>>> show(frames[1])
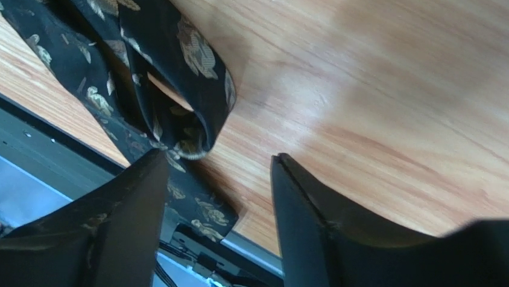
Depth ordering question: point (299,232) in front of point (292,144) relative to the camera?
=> yes
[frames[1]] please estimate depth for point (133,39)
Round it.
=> 6 inches
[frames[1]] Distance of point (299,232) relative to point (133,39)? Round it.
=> 4 inches
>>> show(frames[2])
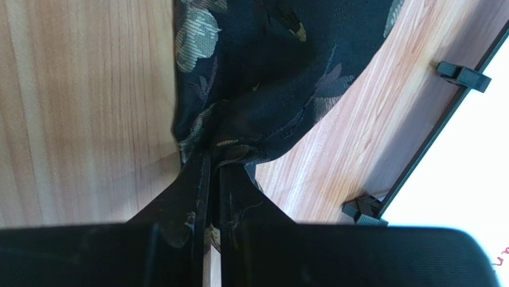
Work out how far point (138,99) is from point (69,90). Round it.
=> 1 inch
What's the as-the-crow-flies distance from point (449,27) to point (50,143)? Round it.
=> 12 inches
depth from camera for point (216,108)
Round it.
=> 5 inches
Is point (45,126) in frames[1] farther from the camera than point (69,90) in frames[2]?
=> yes
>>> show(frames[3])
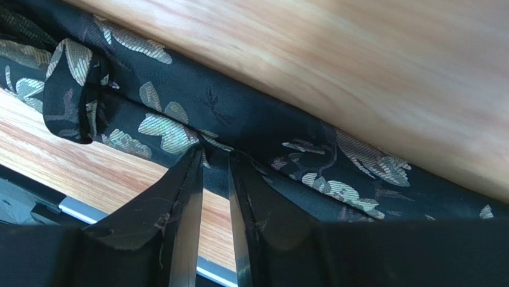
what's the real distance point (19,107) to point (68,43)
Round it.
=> 3 inches
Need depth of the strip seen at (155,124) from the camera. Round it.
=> 6 inches
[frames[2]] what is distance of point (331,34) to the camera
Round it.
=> 5 inches
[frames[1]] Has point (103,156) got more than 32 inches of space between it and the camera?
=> no
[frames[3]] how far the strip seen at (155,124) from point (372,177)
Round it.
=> 3 inches
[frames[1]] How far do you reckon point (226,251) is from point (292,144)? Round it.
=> 7 inches
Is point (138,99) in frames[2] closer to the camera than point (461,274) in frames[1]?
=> no
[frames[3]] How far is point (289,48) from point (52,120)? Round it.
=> 4 inches
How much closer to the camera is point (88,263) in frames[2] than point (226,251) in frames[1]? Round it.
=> 13 inches
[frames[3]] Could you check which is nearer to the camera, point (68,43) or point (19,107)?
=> point (68,43)
